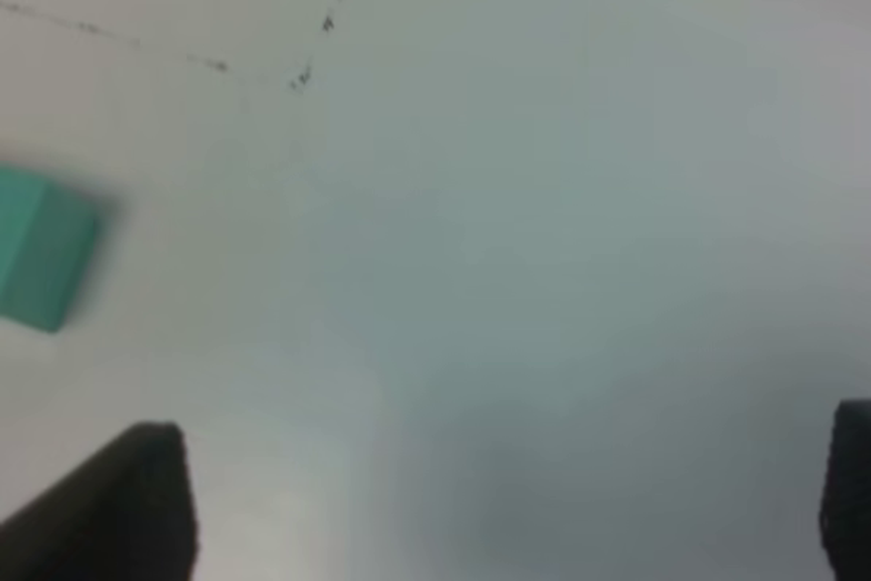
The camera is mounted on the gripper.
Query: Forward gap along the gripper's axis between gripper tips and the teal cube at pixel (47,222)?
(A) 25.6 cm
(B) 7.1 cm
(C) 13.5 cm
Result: (C) 13.5 cm
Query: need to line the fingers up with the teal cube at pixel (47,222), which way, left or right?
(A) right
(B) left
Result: (B) left
